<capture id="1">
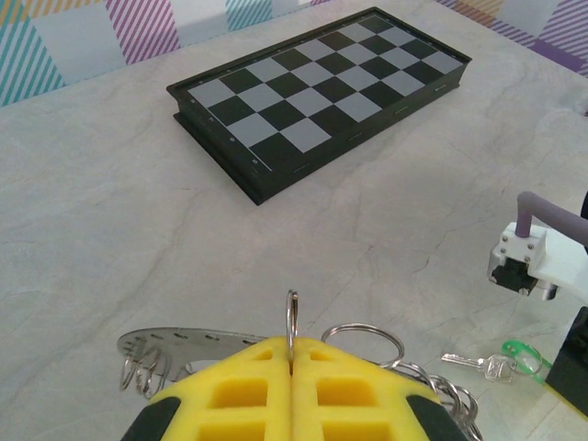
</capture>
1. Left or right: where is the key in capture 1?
right
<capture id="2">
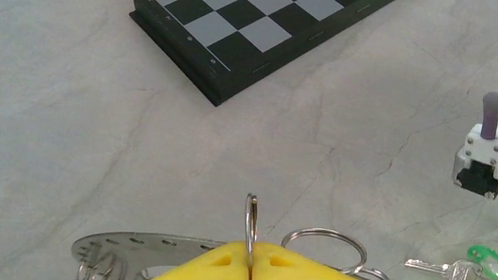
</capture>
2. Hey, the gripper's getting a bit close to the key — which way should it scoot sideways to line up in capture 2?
right
